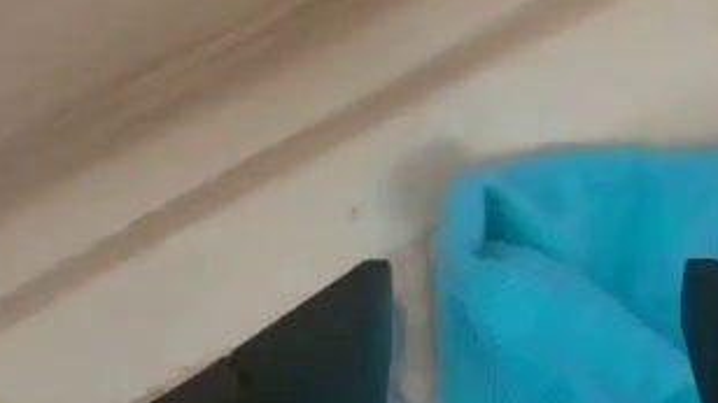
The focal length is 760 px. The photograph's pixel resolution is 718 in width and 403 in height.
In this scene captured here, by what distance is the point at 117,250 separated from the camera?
0.213m

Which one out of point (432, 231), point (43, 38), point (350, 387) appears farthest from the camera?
point (432, 231)

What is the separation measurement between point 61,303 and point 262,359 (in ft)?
0.507

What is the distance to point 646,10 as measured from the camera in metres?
0.211

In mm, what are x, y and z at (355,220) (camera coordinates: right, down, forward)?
(0, 5, 218)

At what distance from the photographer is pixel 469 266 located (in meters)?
0.218

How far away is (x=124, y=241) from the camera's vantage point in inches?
8.36

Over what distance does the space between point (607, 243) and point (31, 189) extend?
16.1cm

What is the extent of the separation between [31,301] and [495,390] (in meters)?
0.131

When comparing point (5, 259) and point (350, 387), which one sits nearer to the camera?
point (350, 387)

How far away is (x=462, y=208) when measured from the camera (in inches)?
8.59

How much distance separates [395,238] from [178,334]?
2.55 inches

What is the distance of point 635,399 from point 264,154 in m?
0.137

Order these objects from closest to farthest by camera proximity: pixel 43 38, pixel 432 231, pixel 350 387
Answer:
pixel 350 387
pixel 43 38
pixel 432 231

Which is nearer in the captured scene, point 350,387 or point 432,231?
point 350,387

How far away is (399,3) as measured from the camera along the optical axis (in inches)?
8.06

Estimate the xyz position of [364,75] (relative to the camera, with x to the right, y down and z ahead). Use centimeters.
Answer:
(0.2, -3.5, 20.8)

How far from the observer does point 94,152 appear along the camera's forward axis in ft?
0.676

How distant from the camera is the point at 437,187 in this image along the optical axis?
21.8 cm

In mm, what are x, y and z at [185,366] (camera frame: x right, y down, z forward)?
(-47, 46, 223)

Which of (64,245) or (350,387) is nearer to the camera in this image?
(350,387)

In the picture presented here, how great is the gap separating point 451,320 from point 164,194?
88 mm

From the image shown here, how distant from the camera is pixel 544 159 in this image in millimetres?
219
